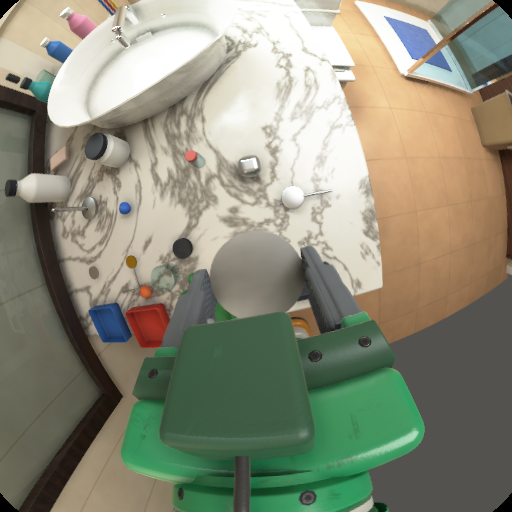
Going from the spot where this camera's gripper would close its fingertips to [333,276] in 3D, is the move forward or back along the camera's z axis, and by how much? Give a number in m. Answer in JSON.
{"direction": "back", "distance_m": 0.048}

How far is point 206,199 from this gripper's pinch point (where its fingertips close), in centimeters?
31.2

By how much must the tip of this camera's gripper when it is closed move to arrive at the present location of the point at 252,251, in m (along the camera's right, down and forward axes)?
(-0.003, -0.017, -0.009)

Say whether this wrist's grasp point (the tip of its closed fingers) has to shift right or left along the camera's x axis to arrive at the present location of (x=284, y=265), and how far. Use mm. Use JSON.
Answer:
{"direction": "right", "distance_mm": 20}

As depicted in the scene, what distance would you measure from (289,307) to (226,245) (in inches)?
2.62

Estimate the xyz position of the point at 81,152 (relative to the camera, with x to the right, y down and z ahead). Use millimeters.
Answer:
(-493, -292, 397)

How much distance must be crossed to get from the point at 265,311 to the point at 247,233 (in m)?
0.061

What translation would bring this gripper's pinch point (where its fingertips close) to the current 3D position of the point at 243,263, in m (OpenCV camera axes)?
(-0.009, -0.008, -0.007)

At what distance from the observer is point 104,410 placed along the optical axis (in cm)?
43.1

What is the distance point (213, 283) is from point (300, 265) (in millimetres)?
65

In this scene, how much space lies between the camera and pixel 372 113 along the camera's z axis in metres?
1.072

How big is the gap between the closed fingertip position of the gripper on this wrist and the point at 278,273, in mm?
17

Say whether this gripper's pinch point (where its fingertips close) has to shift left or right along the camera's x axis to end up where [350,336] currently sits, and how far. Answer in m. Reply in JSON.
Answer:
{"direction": "right", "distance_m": 0.032}

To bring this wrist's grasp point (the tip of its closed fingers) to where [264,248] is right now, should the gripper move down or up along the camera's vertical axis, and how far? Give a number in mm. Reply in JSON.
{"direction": "up", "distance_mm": 19}

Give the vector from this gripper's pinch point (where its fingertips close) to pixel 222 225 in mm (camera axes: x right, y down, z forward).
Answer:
(-70, -77, 273)

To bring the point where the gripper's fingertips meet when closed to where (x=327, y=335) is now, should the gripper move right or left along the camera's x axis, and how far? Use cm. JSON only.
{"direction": "right", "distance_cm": 2.5}

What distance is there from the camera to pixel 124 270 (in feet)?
1.511

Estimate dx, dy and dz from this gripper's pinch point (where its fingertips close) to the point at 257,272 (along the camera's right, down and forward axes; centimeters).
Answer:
(0.1, -0.1, -0.6)

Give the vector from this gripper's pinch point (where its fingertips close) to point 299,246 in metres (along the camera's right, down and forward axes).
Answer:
(0.091, -0.033, 0.277)

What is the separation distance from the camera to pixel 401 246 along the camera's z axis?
1.257 metres
